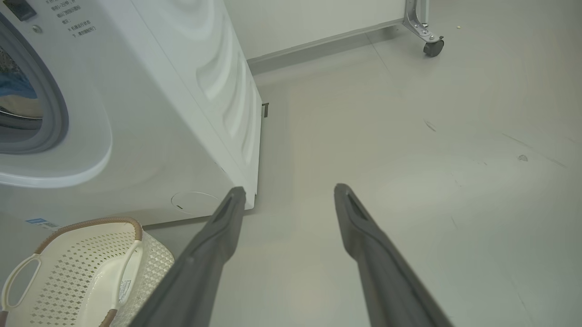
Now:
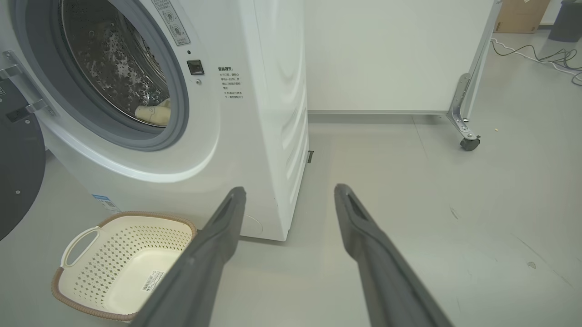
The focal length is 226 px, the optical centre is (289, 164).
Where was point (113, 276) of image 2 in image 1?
[79, 299]
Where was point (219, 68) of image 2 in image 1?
out of view
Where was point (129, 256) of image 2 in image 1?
[90, 274]
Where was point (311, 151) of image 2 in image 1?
[265, 103]
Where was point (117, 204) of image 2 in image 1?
[57, 222]
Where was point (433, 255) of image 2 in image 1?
[417, 176]
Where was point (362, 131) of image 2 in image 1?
[317, 66]
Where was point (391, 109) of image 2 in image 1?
[342, 32]
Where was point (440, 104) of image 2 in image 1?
[394, 12]
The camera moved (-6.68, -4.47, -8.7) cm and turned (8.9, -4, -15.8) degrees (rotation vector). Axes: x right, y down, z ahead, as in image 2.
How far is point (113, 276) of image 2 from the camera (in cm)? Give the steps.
Same point in image 1: (79, 299)
Lens distortion: too large to triangulate
Depth ≈ 57.5 cm
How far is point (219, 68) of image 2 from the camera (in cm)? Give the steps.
Same point in image 1: out of view, so can't triangulate
Depth ≈ 30.9 cm
